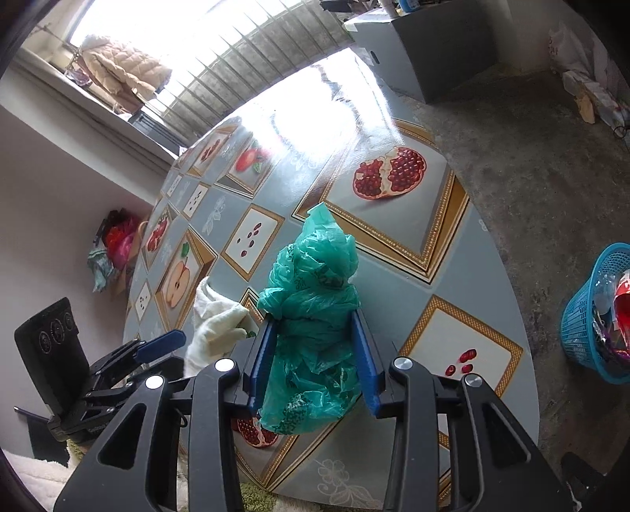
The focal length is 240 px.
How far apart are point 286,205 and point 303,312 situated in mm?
138

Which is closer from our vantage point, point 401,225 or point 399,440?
point 399,440

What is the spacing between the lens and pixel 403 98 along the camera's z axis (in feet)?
2.824

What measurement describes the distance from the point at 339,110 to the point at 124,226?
140.3 centimetres

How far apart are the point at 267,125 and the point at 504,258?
61.1 centimetres

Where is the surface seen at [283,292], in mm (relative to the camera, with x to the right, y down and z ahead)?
(-15, 15, 116)

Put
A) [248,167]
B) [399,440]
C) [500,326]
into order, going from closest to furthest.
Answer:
[399,440] < [500,326] < [248,167]

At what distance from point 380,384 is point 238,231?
0.225 meters

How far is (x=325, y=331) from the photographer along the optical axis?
117mm

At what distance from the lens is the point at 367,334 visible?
0.097m

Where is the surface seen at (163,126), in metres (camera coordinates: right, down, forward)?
(-1.182, -1.065, 1.430)

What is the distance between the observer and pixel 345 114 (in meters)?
0.235

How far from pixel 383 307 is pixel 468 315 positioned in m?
0.052

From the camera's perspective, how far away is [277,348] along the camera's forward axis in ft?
0.387

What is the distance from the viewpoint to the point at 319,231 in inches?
4.92

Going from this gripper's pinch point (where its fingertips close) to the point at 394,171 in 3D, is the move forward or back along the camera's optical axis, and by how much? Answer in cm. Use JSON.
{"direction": "forward", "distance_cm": 4.3}

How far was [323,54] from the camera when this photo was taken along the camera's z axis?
1.589 metres

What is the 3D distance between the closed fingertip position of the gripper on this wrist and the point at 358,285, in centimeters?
4.4

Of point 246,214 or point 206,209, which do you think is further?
point 206,209

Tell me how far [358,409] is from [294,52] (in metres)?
2.431

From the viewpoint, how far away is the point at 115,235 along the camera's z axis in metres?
1.032

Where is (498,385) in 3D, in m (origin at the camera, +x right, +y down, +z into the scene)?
(0.098, 0.066, 0.087)

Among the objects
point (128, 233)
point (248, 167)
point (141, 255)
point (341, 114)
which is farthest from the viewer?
point (128, 233)

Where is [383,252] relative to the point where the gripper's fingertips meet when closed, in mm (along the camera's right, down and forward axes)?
(45, -42, 25)

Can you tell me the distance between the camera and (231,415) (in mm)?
63

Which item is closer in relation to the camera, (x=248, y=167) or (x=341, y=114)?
(x=341, y=114)

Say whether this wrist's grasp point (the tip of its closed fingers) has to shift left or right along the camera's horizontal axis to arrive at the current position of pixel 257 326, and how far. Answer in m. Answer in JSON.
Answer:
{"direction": "left", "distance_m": 0.047}
